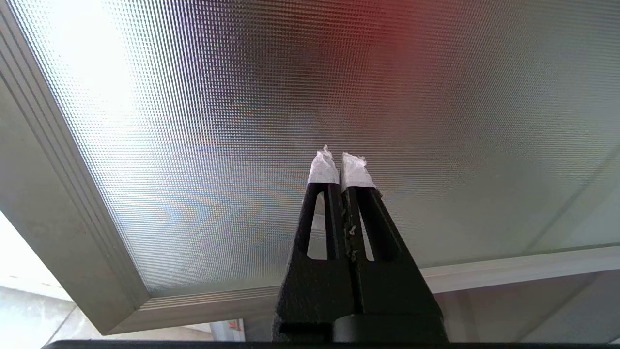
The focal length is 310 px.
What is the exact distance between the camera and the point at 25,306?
1.06 meters

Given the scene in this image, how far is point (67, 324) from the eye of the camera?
40.68 inches
